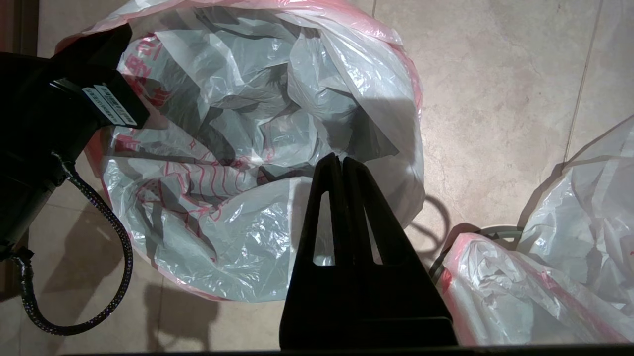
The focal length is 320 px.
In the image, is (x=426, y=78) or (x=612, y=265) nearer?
(x=612, y=265)

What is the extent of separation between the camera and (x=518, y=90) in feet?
1.481

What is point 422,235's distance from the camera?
1.639 ft

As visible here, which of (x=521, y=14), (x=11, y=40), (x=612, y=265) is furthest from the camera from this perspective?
(x=11, y=40)

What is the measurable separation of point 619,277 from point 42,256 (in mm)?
935

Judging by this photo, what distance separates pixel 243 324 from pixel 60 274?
39.7 centimetres

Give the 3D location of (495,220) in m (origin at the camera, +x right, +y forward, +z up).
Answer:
(0.266, 0.478, -0.061)

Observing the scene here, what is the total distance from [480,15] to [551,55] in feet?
0.369

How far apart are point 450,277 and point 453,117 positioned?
235mm

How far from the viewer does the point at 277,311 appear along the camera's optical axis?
55.4cm

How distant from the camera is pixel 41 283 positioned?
646 mm

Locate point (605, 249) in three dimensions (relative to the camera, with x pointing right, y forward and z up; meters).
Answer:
(0.332, 0.366, -0.081)

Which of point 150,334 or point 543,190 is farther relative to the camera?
point 150,334

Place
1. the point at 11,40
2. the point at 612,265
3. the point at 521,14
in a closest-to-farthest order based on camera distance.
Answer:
1. the point at 612,265
2. the point at 521,14
3. the point at 11,40

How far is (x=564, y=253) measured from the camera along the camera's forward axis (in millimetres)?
405

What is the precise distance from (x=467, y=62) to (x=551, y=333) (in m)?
0.379

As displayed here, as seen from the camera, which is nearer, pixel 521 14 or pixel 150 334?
pixel 521 14

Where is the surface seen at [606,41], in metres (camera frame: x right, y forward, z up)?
(0.387, 0.425, 0.186)

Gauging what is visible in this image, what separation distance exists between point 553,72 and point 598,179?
159 millimetres

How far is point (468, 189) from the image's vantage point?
48.0 centimetres

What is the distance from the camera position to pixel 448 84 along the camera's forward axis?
1.535ft

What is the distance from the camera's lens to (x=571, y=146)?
0.448 metres

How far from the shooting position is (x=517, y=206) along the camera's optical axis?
0.470 m
